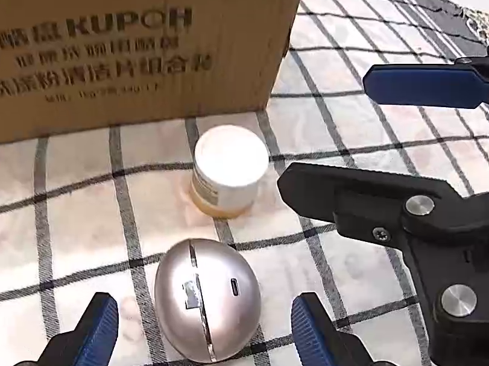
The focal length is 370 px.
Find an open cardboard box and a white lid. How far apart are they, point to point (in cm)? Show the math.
Open cardboard box: pixel (94, 20), depth ≈ 16.4 cm
White lid: pixel (230, 169), depth ≈ 18.9 cm
Difference in the image plane ≈ 10.1 cm
Depth difference = 18.9 - 16.4 = 2.5 cm
Straight-line distance = √(difference in the image plane² + depth difference²) = √(10.1² + 2.5²) = 10.4 cm
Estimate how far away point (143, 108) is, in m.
0.23
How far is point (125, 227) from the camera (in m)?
0.21
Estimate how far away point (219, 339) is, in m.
0.16
